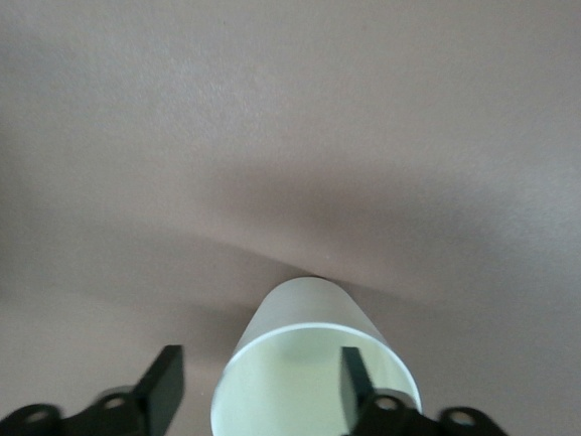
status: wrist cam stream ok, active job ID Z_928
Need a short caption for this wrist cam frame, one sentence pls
A gripper's dark fingers reach around the rim of a pale cup on a plain grey surface.
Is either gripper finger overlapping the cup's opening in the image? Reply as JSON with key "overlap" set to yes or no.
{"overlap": "yes"}
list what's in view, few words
pale cup, two dark gripper fingers, greyish surface
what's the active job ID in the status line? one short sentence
The active job ID is Z_928.
So how far is the spot at pixel 451,10 from the cup located at 307,306?
It's about 158 mm.
distance from camera to the spot at pixel 377,99?
Somewhere near 199 mm.
